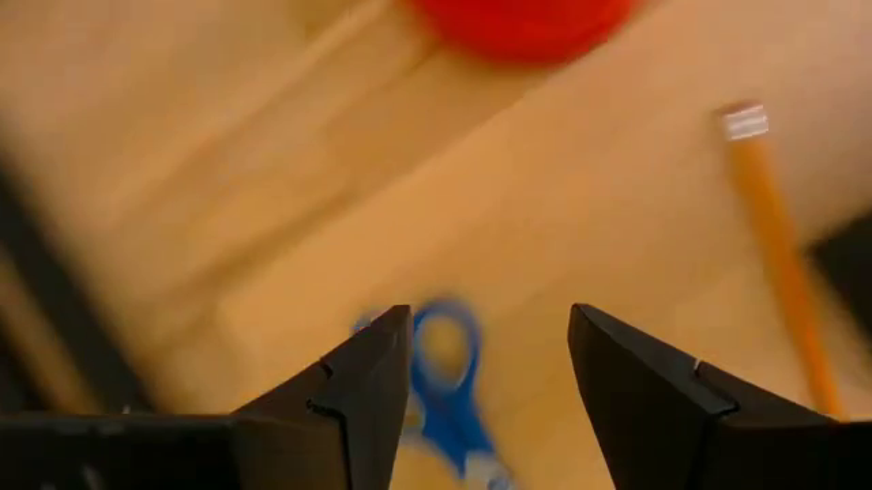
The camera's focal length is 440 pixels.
> Is a rightward move in the image the correct choice for getting from the blue-handled scissors at <450, 428> to the orange pencil at <745, 121>?
yes
> If the box drawn around the orange pencil at <745, 121> is expanded until it covers the blue-handled scissors at <450, 428> too, which vertical edge of the box stays where it was, the left or right one?
right
> If fog creeps into the image from the top edge, which of the orange pencil at <745, 121> or the blue-handled scissors at <450, 428> is swallowed first?
the orange pencil
